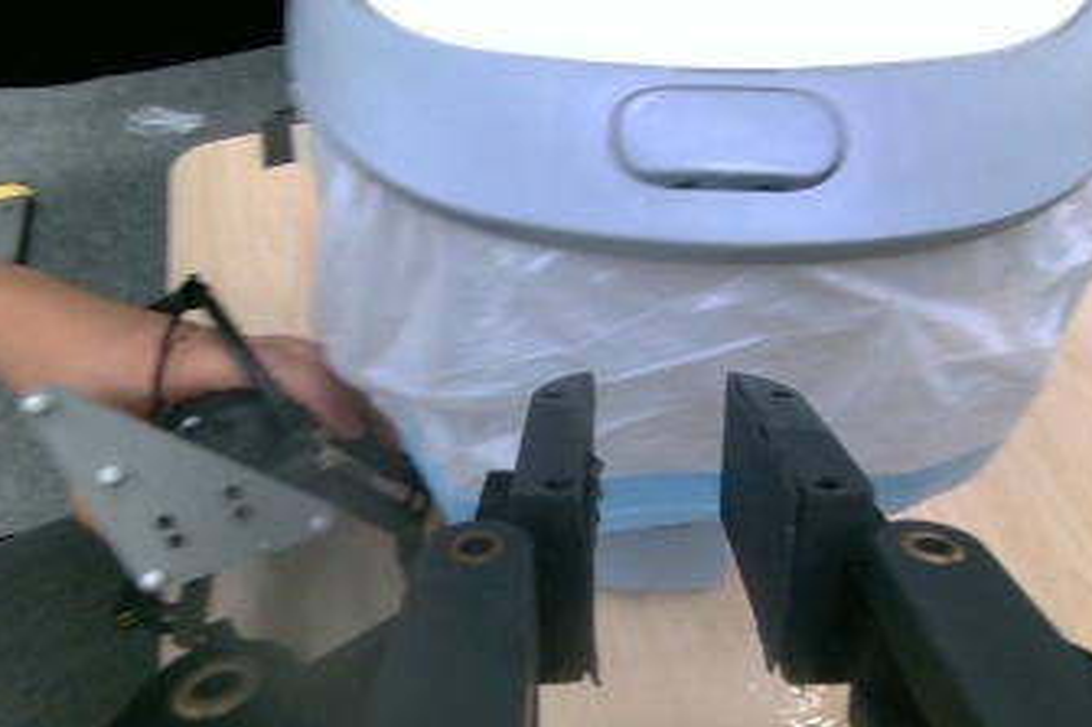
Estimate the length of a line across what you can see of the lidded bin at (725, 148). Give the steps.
Real span ≈ 16.8 cm
Edges: (317, 295), (1080, 295)
Span in the image = 1080 - 317 = 763 px
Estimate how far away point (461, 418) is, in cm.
16.7
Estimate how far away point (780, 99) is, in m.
0.130
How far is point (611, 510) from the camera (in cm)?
19.3
